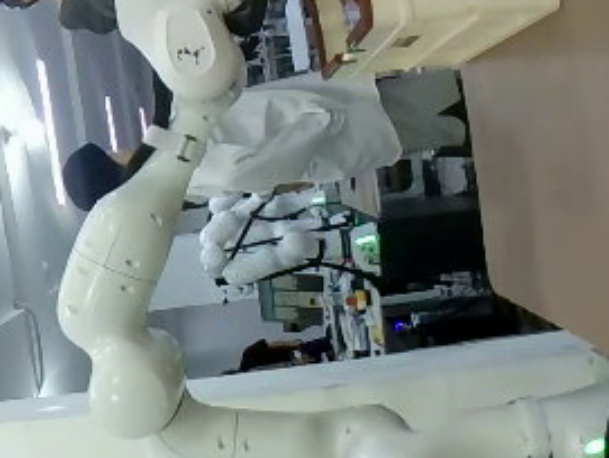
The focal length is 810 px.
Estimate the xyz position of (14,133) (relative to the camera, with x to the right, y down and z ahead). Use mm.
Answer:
(-1503, -525, 4033)

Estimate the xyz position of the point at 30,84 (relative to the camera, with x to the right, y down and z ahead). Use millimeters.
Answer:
(-1552, -864, 4428)

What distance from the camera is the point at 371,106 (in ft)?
6.585

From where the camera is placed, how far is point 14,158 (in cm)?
402.0

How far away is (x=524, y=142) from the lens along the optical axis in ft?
3.110

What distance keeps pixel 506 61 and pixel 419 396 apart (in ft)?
3.691

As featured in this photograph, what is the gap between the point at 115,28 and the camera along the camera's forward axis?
2004 millimetres

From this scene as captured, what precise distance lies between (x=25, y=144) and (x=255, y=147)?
2673mm

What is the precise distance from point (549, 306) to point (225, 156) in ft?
3.772

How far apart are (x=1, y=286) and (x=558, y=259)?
3.200 m

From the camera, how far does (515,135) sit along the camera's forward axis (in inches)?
38.34

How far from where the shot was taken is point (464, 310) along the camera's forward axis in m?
3.711

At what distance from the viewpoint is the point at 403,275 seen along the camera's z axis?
2867mm

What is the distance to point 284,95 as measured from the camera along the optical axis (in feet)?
6.604

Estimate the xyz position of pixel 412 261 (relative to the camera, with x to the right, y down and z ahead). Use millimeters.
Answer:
(387, 110, 2865)

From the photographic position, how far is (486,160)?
111.8 cm
